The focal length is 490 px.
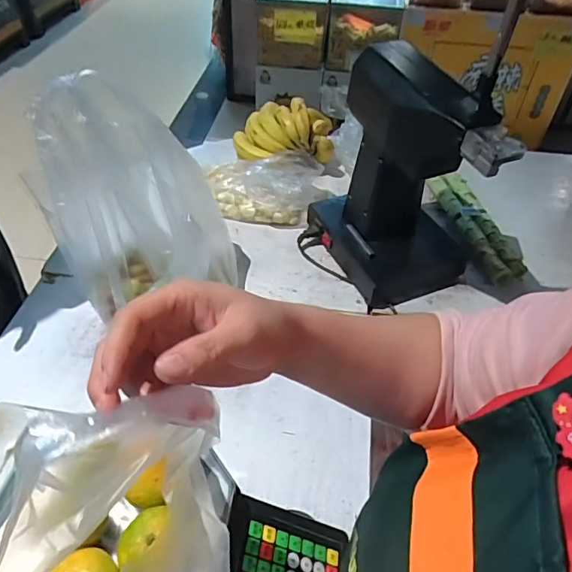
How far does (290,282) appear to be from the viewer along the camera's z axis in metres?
0.914

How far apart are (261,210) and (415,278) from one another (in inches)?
13.65

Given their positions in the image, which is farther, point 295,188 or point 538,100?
point 538,100

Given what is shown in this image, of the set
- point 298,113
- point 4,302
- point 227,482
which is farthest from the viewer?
point 298,113

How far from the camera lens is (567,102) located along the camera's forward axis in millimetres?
2245

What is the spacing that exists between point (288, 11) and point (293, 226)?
180.3 cm

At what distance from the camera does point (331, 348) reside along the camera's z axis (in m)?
0.349

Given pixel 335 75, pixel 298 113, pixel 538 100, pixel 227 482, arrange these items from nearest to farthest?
pixel 227 482, pixel 298 113, pixel 538 100, pixel 335 75

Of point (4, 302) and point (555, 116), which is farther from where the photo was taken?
point (555, 116)

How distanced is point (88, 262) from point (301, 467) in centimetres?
47.3

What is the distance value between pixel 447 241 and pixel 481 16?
1.540 m

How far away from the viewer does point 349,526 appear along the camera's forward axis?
62.1 centimetres

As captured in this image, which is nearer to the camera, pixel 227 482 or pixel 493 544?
pixel 493 544

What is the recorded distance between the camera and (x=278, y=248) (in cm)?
97.4

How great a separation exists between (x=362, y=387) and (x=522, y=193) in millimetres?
1059

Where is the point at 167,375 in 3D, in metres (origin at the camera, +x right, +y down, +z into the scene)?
(-0.060, 0.045, 0.244)

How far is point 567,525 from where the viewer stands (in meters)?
0.215

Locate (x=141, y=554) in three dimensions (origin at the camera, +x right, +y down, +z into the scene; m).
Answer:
(-0.121, 0.226, 0.405)

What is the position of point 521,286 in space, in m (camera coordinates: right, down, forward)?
(0.440, 0.001, 0.921)

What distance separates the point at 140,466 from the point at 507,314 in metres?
0.272

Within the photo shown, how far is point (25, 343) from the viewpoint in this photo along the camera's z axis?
0.789 meters

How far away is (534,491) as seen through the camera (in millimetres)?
231

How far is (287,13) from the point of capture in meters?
2.402
